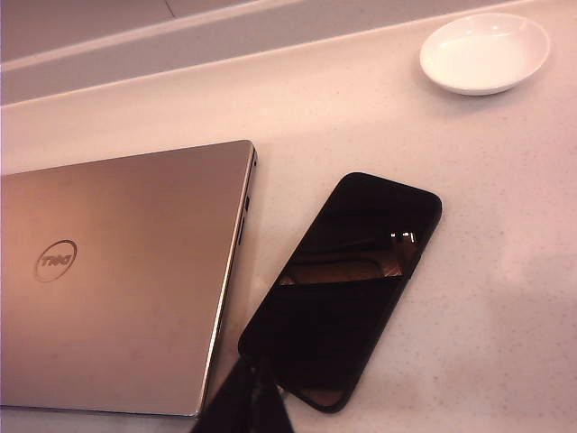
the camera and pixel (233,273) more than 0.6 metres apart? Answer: No.
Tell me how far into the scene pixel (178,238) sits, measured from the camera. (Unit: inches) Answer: It's about 12.7 inches away.
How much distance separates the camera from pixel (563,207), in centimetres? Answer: Looks like 27.4 centimetres.
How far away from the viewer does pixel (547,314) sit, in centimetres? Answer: 23.9 centimetres, roughly.
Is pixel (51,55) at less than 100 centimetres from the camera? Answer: Yes.
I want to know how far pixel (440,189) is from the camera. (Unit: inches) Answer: 12.1 inches, roughly.
